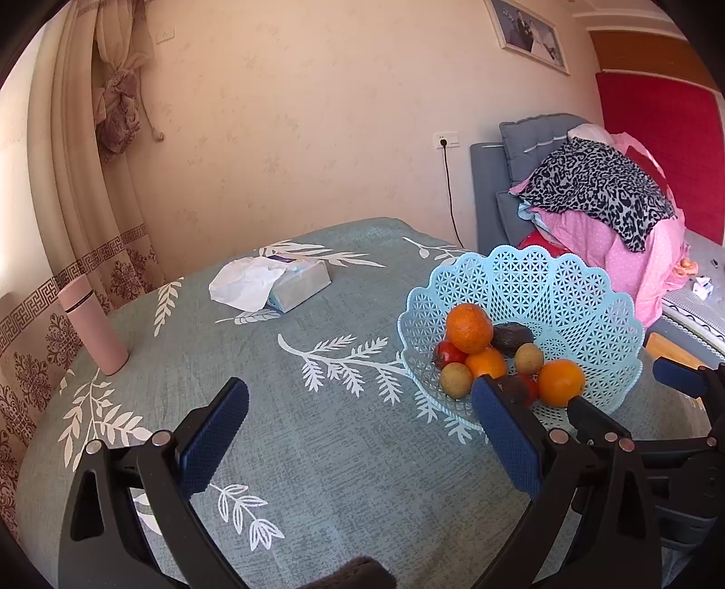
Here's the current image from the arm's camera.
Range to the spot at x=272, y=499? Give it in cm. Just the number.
15.6
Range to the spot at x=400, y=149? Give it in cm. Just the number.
123.6
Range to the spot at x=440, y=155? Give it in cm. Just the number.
131.7
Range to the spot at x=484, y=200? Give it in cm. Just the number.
143.3
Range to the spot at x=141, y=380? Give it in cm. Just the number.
28.1
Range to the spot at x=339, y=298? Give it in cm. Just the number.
37.6
